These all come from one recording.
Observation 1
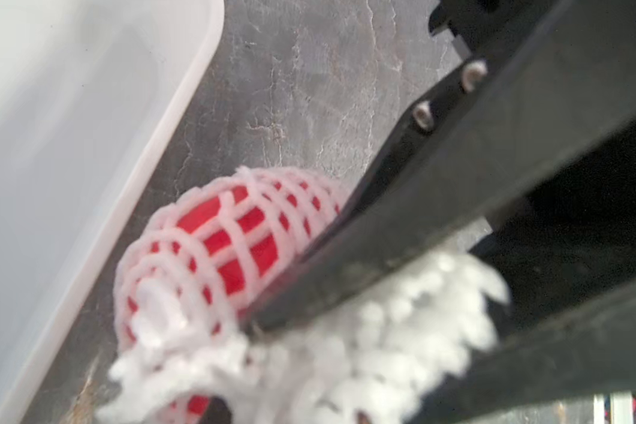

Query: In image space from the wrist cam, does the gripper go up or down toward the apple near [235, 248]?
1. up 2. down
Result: 1.
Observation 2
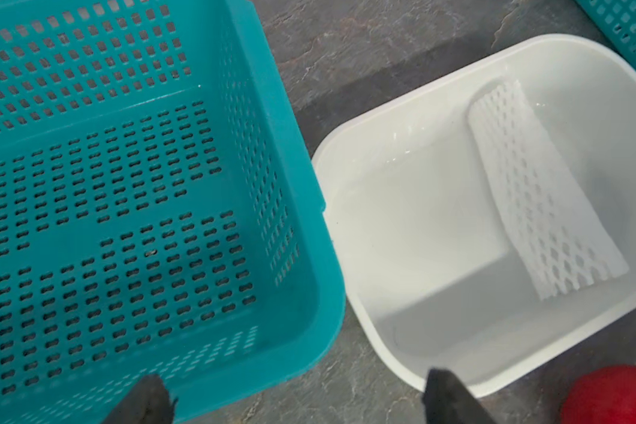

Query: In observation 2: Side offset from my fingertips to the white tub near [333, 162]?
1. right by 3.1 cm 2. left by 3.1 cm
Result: 1.
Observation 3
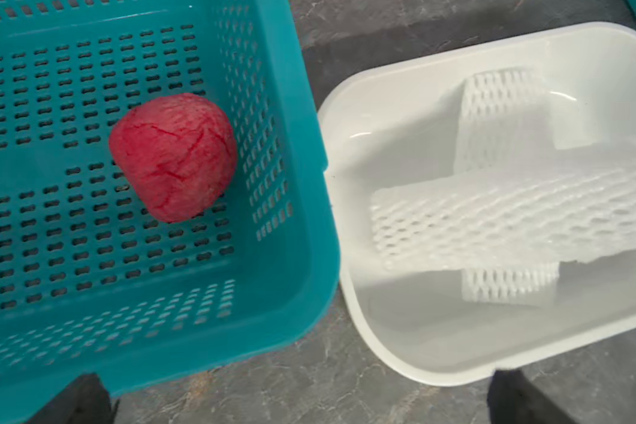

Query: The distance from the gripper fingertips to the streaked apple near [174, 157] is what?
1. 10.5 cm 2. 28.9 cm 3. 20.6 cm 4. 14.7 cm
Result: 4.
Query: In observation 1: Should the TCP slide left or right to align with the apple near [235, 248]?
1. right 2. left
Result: 2.
